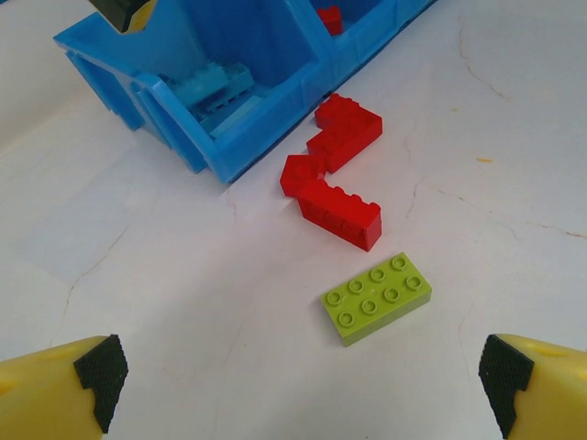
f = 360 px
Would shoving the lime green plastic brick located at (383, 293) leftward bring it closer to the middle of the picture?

yes

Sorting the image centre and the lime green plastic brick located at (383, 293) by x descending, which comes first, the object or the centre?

the object

